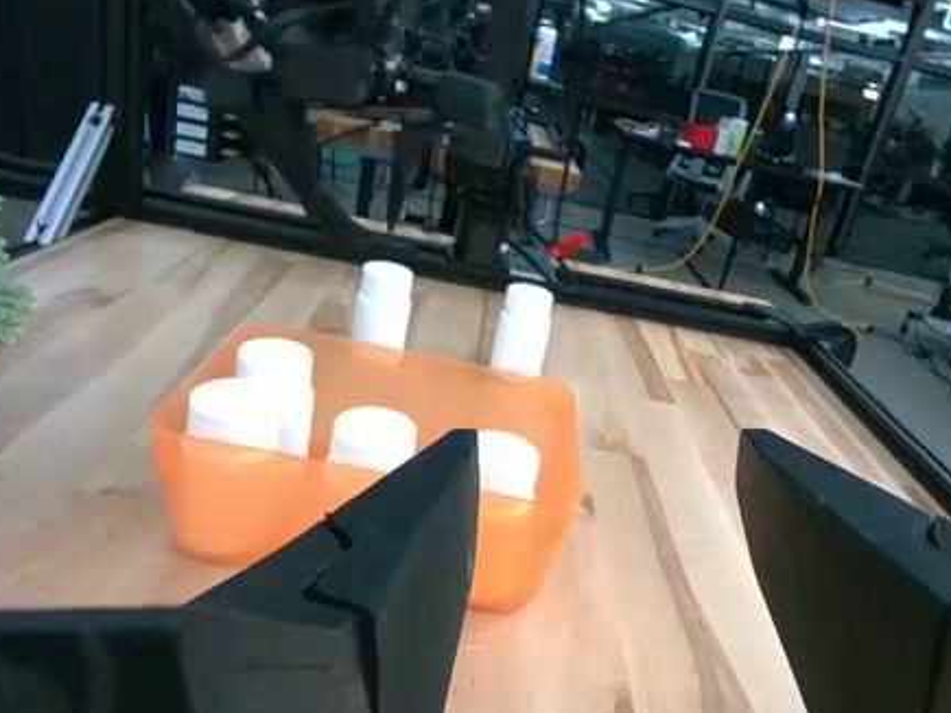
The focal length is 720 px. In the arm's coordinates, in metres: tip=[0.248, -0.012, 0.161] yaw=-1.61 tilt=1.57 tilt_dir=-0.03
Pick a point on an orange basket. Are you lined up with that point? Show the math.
Orange basket: at (248, 495)
Spot straight below the gripper: below the picture
Error right in the picture ~ -0.117 m
Error up in the picture ~ 0.158 m
Picture right, in the arm's axes = (cos(yaw), sin(yaw)) = (cos(-1.61), sin(-1.61)) = (-0.039, -0.999)
Picture up, in the arm's axes = (-sin(yaw), cos(yaw)) = (0.999, -0.039)
Move = error right * picture right + error up * picture up = -0.117 * (-0.039, -0.999) + 0.158 * (0.999, -0.039) = (0.162, 0.111) m
New position = tip + move = (0.248, -0.012) + (0.162, 0.111) = (0.410, 0.099) m
Distance to move = sqrt(0.162**2 + 0.111**2) = 0.196 m
Lined up (within 0.02 m)? 0.196 >= 0.02, so no
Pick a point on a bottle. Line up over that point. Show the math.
Bottle: at (383, 291)
Spot straight below the gripper: below the picture
Error right in the picture ~ -0.120 m
Error up in the picture ~ 0.404 m
Picture right, in the arm's axes = (cos(yaw), sin(yaw)) = (cos(-1.61), sin(-1.61)) = (-0.039, -0.999)
Picture up, in the arm's axes = (-sin(yaw), cos(yaw)) = (0.999, -0.039)
Move = error right * picture right + error up * picture up = -0.120 * (-0.039, -0.999) + 0.404 * (0.999, -0.039) = (0.408, 0.104) m
New position = tip + move = (0.248, -0.012) + (0.408, 0.104) = (0.656, 0.092) m
Distance to move = sqrt(0.408**2 + 0.104**2) = 0.421 m
Lined up already (within 0.02 m)? 0.421 >= 0.02, so no
